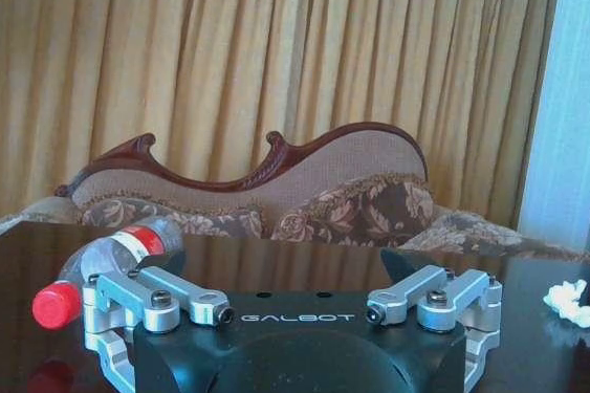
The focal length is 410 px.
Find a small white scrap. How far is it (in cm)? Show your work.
Position in the image: (563, 297)
Endpoints: (570, 283), (570, 321)
Span in the image = 321 - 283 = 38 px
Actual span ~ 4.7 cm
Depth = focal length * actual span / span in the image = 410 * 4.7 / 38 = 50.7 cm
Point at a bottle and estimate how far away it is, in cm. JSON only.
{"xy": [118, 252], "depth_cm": 39.6}
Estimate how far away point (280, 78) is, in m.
2.36
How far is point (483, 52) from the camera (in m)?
2.70
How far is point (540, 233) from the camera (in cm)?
220.7
